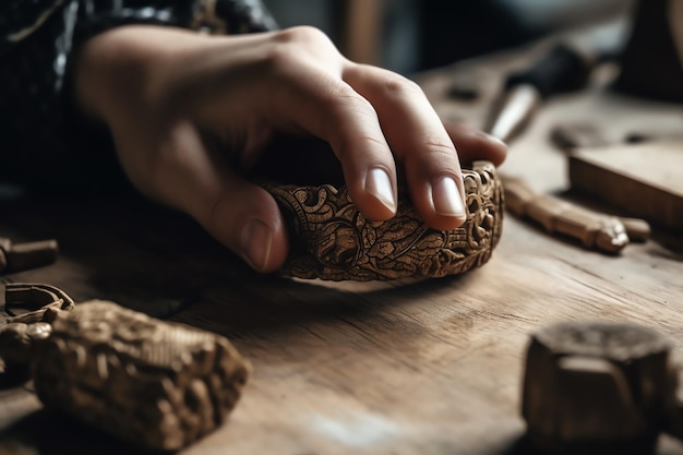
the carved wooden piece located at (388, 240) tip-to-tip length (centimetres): 7
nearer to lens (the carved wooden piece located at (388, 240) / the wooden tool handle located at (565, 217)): carved wooden piece
